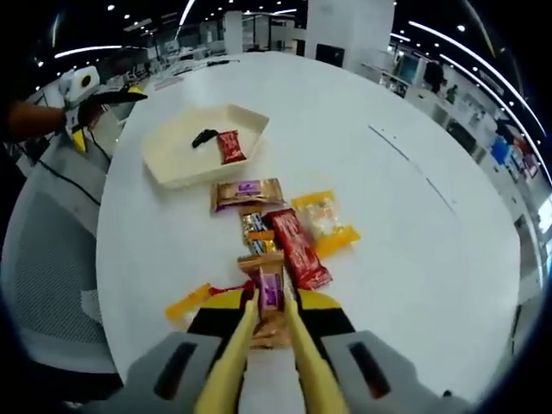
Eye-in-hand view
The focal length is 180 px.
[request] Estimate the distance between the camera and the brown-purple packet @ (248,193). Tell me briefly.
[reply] I'd say 199 mm.
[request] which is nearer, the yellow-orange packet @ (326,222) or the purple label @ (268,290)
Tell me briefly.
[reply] Going with the purple label.
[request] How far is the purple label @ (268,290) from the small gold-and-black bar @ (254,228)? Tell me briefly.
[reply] Best guess: 71 mm.
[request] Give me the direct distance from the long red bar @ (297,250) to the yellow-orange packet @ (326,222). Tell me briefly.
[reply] Roughly 42 mm.
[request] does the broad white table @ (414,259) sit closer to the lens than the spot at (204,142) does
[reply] yes
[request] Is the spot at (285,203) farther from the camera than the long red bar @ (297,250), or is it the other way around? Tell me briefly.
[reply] The spot at (285,203) is the more distant one.
